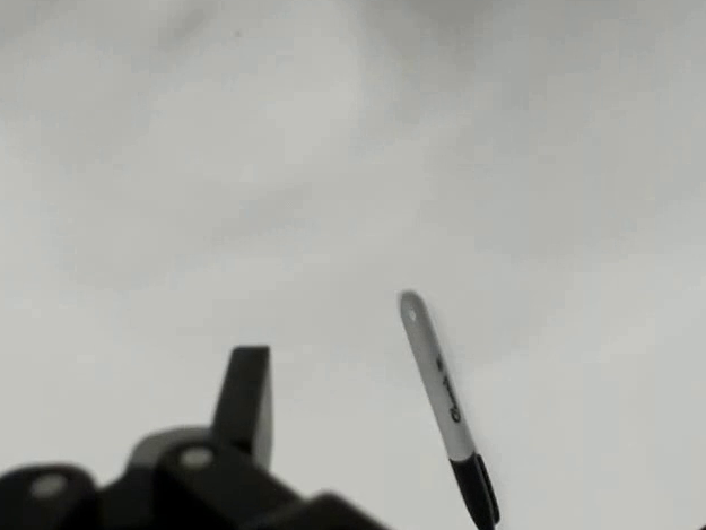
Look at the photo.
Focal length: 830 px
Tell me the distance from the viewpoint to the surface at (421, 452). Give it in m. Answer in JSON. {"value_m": 0.413}
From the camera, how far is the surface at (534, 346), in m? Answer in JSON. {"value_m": 0.385}
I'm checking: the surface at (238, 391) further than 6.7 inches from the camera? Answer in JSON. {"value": false}
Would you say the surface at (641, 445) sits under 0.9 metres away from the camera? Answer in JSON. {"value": true}
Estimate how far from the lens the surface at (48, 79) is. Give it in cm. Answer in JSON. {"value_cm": 35.1}
